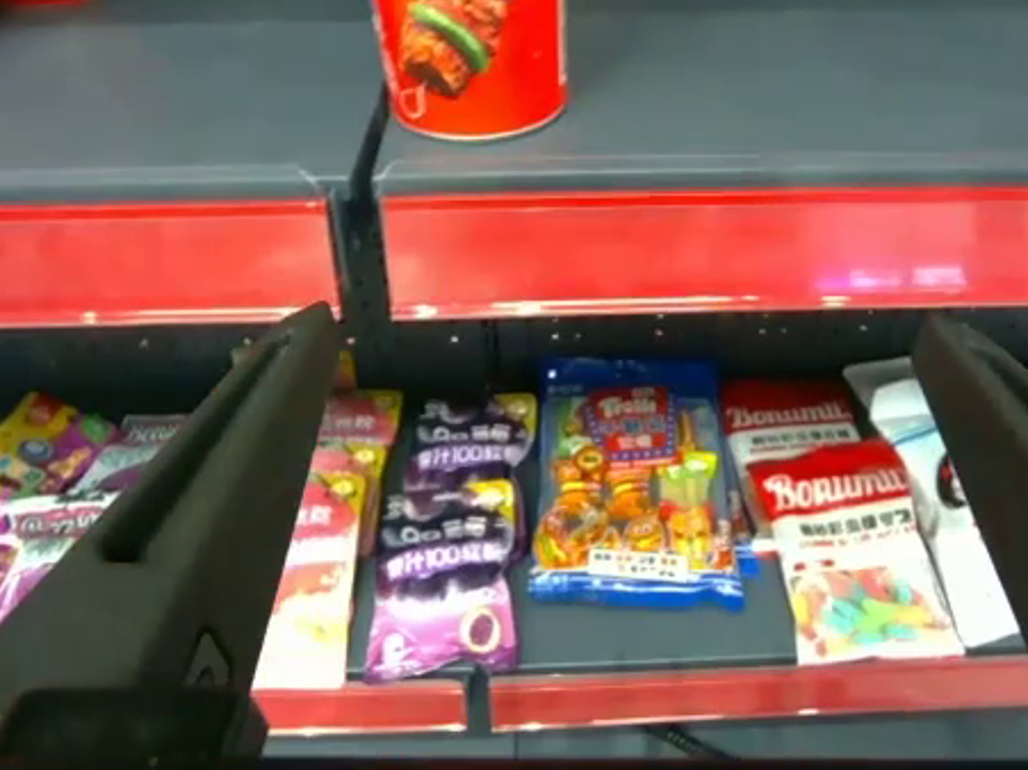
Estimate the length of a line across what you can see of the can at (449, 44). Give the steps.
Physical size ≈ 6.2 cm
Endpoints: (378, 46), (563, 43)
Size in pixels = √((563 − 378)² + (46 − 43)²) = 185 px
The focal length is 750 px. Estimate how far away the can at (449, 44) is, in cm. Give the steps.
Depth = focal length × physical size ÷ size in pixels = 750 × 6.2 ÷ 185 = 25.1 cm
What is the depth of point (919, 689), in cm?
56.4
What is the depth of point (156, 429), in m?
0.683
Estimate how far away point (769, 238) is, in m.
0.246
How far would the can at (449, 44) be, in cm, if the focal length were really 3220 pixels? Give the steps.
Depth = focal length × physical size ÷ size in pixels = 3220 × 6.2 ÷ 185 = 107.9 cm
